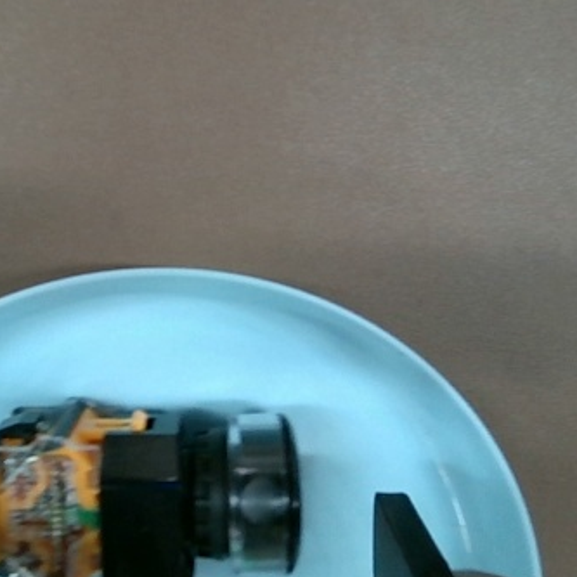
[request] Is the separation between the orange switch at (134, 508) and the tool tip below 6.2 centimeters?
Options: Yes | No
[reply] Yes
